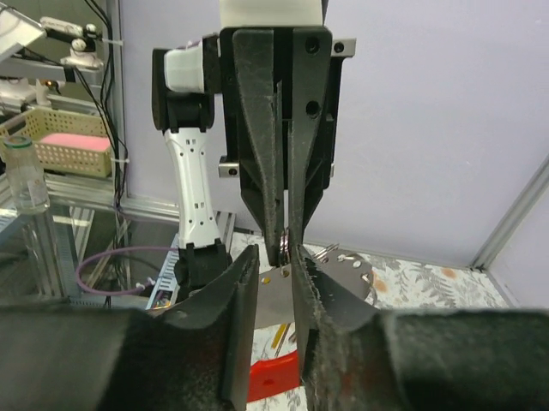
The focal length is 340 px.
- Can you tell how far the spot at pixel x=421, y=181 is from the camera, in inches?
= 33.3
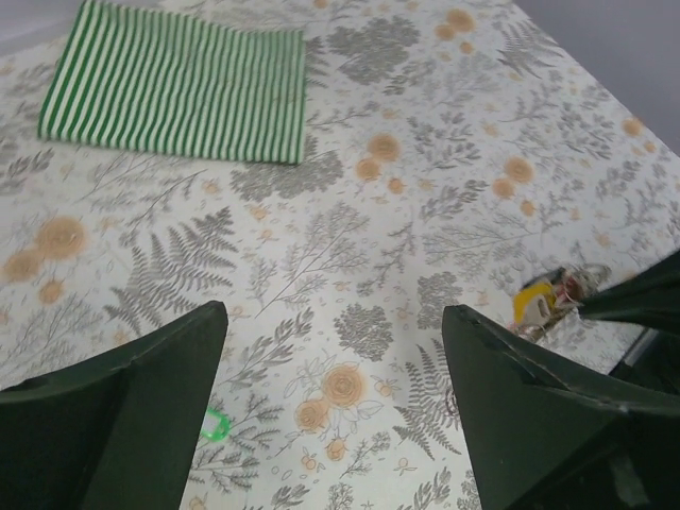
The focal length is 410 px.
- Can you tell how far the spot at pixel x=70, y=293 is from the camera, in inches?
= 15.3
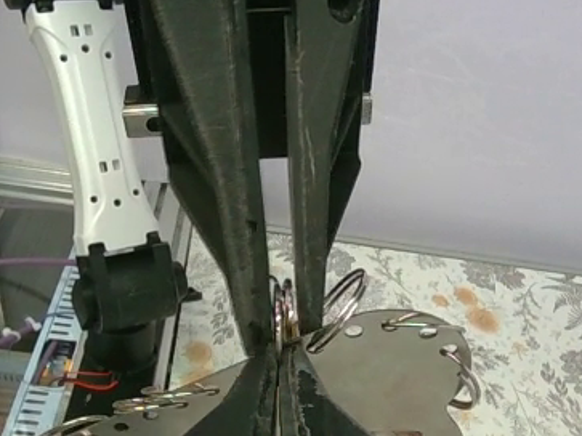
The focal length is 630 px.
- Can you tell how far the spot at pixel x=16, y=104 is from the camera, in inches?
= 30.6
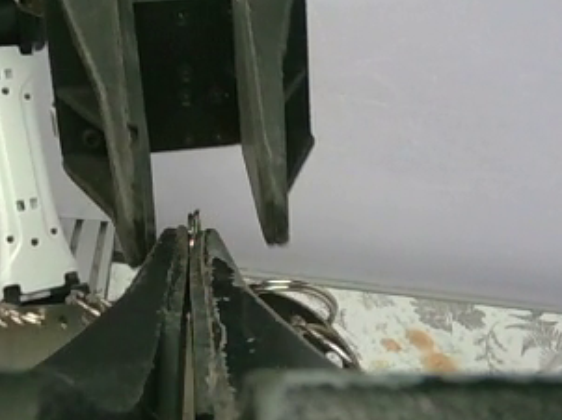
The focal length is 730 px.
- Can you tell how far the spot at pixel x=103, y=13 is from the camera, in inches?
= 7.1
